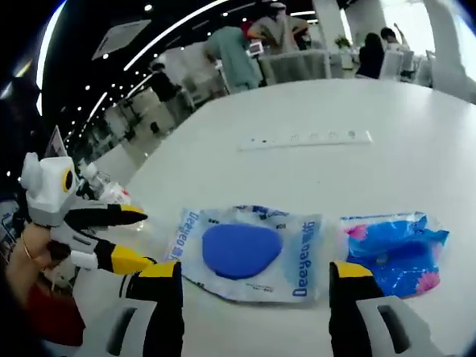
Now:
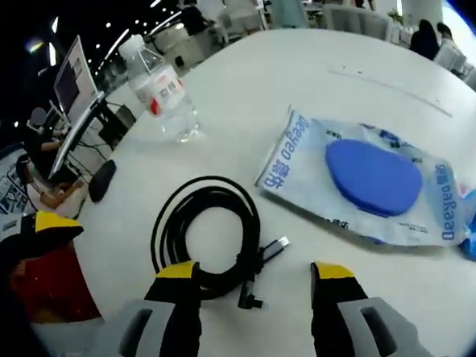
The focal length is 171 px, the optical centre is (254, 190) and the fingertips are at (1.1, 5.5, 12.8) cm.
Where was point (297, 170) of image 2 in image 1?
[187, 251]
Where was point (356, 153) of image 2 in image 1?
[224, 235]
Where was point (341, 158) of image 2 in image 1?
[211, 242]
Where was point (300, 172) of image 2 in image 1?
[188, 252]
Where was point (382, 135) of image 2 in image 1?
[254, 210]
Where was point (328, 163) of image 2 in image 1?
[202, 247]
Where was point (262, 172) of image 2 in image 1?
[166, 256]
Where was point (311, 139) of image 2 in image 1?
[197, 229]
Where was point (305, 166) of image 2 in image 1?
[191, 249]
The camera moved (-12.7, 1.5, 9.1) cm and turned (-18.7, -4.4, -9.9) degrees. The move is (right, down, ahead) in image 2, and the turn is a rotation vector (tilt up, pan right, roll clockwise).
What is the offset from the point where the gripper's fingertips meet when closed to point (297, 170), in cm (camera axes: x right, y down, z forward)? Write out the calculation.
Same point in image 1: (187, 251)
Lens distortion: too large to triangulate
Depth by eye ≈ 15.3 cm
Right of the camera ≈ 4.0 cm
Down from the camera ≈ -1.8 cm
From the fingertips = (right, down, depth) - fingertips = (4.0, -1.8, 15.3) - (1.1, 5.5, 12.8) = (2.9, -7.3, 2.5) cm
Between the fingers? no
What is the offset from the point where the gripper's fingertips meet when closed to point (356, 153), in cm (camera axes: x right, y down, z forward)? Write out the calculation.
Same point in image 1: (224, 235)
Lens distortion: too large to triangulate
Depth by eye ≈ 14.0 cm
Right of the camera ≈ 9.8 cm
Down from the camera ≈ -3.5 cm
From the fingertips = (right, down, depth) - fingertips = (9.8, -3.5, 14.0) - (1.1, 5.5, 12.8) = (8.7, -9.0, 1.2) cm
Between the fingers? no
